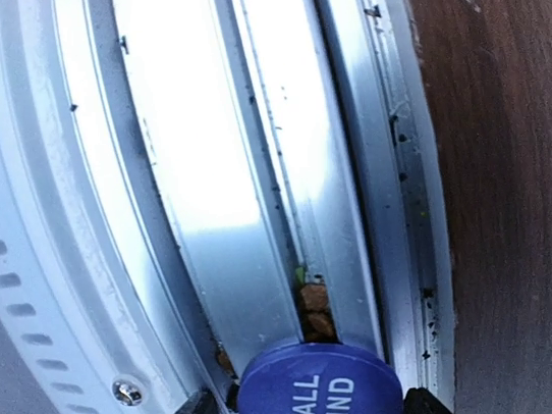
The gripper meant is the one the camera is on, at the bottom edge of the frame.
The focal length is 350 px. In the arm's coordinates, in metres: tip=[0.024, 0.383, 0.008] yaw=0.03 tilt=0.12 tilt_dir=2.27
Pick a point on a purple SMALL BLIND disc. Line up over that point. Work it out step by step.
Purple SMALL BLIND disc: at (320, 390)
Where the gripper would land: (309, 410)
Gap right in the image ≈ 0.004 m
Gap up in the image ≈ 0.017 m
Image right, in the arm's axes = (cos(yaw), sin(yaw)) = (cos(0.03), sin(0.03)) = (1.000, 0.030)
Image up, in the arm's axes = (-sin(yaw), cos(yaw)) = (-0.030, 1.000)
Move = gap right × image right + gap up × image up = 0.004 × (1.000, 0.030) + 0.017 × (-0.030, 1.000) = (0.003, 0.017) m
Goal = tip + move = (0.024, 0.383) + (0.003, 0.017) = (0.027, 0.400) m
Distance to move = √(0.003² + 0.017²) = 0.017 m
Lined up before moving (within 0.02 m)? 0.017 < 0.02, so yes
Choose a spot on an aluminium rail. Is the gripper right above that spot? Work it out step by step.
Aluminium rail: at (208, 186)
Where the gripper would land: (309, 410)
Gap right in the image ≈ -0.020 m
Gap up in the image ≈ 0.066 m
Image right, in the arm's axes = (cos(yaw), sin(yaw)) = (cos(0.03), sin(0.03)) = (1.000, 0.030)
Image up, in the arm's axes = (-sin(yaw), cos(yaw)) = (-0.030, 1.000)
Move = gap right × image right + gap up × image up = -0.020 × (1.000, 0.030) + 0.066 × (-0.030, 1.000) = (-0.022, 0.065) m
Goal = tip + move = (0.024, 0.383) + (-0.022, 0.065) = (0.002, 0.448) m
Distance to move = √((-0.022)² + 0.065²) = 0.069 m
Lined up (within 0.02 m)? 0.069 ≥ 0.02, so no
